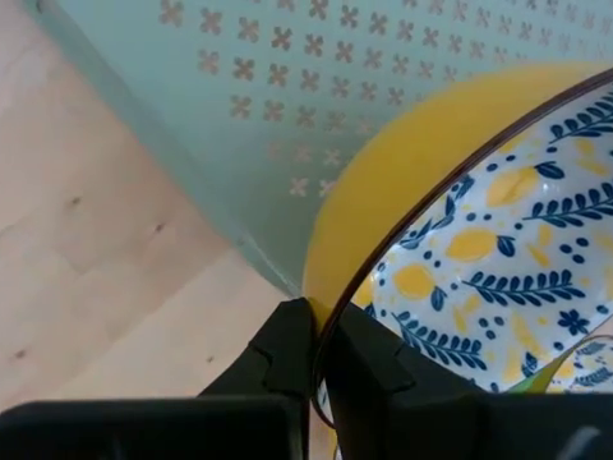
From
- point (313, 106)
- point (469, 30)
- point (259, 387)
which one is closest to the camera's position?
point (259, 387)

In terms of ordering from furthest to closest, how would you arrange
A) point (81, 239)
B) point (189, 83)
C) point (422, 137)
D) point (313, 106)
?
point (81, 239) > point (313, 106) > point (189, 83) > point (422, 137)

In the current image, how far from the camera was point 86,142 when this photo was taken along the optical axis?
0.228 meters

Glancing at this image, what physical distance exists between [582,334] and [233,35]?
0.157 m

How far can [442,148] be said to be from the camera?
0.084 metres

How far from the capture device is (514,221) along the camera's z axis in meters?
0.153

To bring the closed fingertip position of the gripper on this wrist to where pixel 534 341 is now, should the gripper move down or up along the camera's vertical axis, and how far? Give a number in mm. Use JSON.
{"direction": "down", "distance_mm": 20}

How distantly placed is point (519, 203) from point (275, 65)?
0.096 meters

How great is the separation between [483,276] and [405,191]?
0.091 m

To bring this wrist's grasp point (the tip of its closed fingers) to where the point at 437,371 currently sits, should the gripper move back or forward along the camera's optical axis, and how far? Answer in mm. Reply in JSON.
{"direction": "back", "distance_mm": 43}

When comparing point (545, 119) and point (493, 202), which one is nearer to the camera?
point (545, 119)

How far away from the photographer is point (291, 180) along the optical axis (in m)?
0.138

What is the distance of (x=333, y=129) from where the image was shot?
14.3 centimetres

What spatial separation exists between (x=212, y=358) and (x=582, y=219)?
9.25 inches

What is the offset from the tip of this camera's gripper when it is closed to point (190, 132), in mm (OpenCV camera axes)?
(-35, -49, 10)

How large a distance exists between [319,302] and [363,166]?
0.114ft

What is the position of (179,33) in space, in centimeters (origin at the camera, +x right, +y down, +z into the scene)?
(-3.6, -5.5, 11.3)

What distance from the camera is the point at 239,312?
29.2 centimetres

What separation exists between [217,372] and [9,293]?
0.145 meters

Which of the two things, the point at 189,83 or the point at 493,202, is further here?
the point at 493,202

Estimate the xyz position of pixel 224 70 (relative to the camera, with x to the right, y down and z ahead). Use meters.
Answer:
(-0.025, -0.047, 0.121)

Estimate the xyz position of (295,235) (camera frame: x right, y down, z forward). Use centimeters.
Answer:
(-0.4, 0.2, 14.5)

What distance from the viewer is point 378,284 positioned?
14.5 centimetres

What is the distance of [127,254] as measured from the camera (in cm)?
25.0

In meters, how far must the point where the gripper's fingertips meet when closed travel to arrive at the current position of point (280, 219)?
0.040

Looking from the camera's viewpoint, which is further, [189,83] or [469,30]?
[469,30]

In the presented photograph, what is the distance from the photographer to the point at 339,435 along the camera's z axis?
0.086 meters
